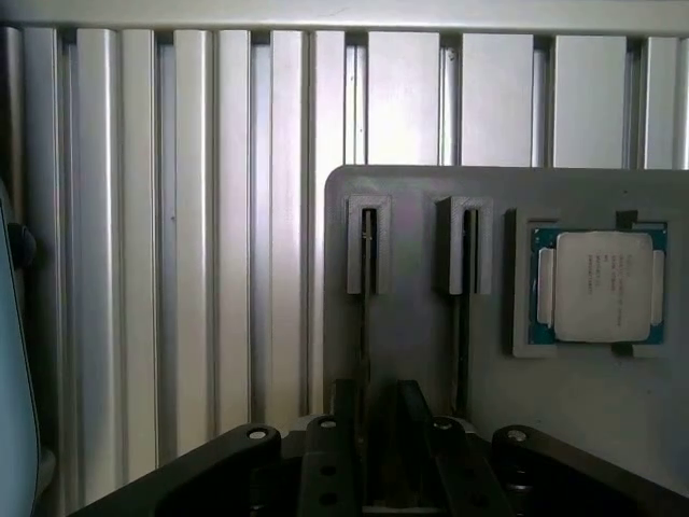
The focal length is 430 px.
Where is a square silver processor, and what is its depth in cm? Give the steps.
Position in the image: (604, 268)
Edge pixels: (603, 232), (603, 341)
Span in the image = 341 - 232 = 109 px
Real span ≈ 4.2 cm
Distance = focal length * real span / span in the image = 430 * 4.2 / 109 = 16.6 cm
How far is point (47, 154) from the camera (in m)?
0.177
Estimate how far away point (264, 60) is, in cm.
18.0
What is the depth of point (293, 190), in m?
0.180
